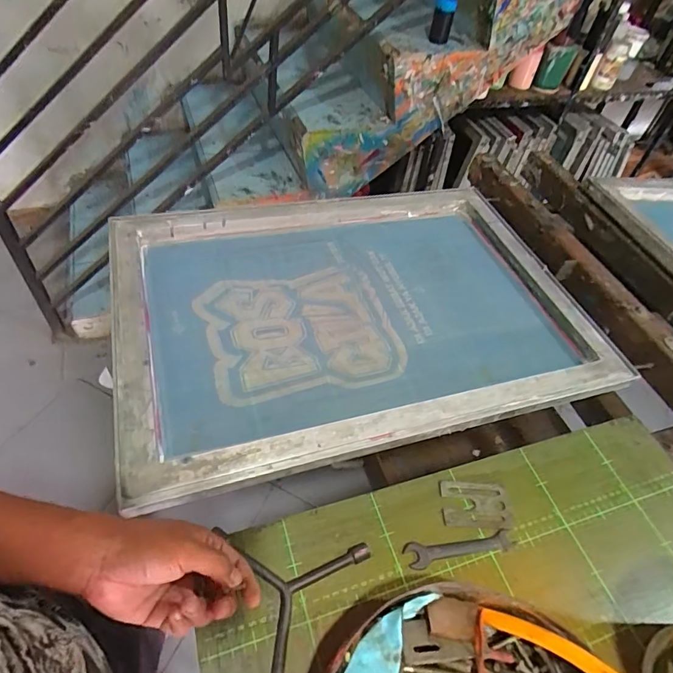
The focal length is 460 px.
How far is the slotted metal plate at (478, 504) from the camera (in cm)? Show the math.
Edges: (441, 509), (509, 513)
Real span across the line of sight ≈ 7.7 cm
Apparent span = √((509 - 441)² + (513 - 509)²) = 68 px
Depth = focal length × real span / apparent span = 460 × 7.7 / 68 = 52.1 cm
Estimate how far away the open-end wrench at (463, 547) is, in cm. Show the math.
Edges: (402, 553), (509, 537)
Real span across the line of sight ≈ 11.6 cm
Apparent span = √((509 - 402)² + (553 - 537)²) = 108 px
Depth = focal length × real span / apparent span = 460 × 11.6 / 108 = 49.4 cm
